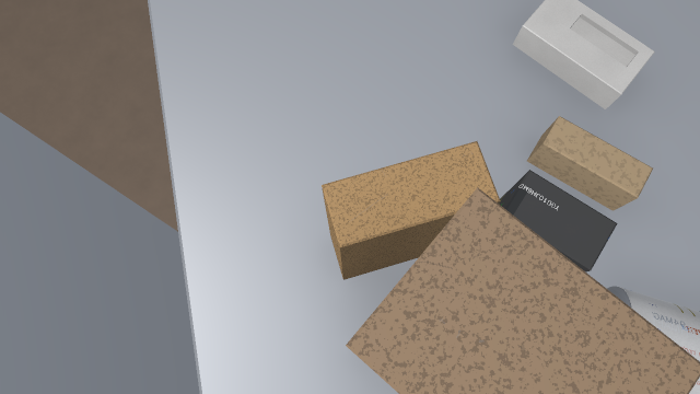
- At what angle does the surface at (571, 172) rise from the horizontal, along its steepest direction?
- 90°
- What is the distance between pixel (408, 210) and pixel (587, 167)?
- 13.6 centimeters
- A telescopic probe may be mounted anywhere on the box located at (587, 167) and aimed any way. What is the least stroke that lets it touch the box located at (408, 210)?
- 6.1 centimeters
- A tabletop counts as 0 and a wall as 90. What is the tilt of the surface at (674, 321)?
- 32°
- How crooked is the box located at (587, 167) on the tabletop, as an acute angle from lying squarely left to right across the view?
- 33°
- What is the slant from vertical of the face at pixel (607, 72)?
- 90°
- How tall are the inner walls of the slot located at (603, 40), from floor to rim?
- 0.4 centimeters
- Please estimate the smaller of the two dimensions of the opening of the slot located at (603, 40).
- 1.3 centimeters
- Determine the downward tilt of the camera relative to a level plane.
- 74°
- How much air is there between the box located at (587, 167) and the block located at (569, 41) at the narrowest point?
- 3.7 centimeters
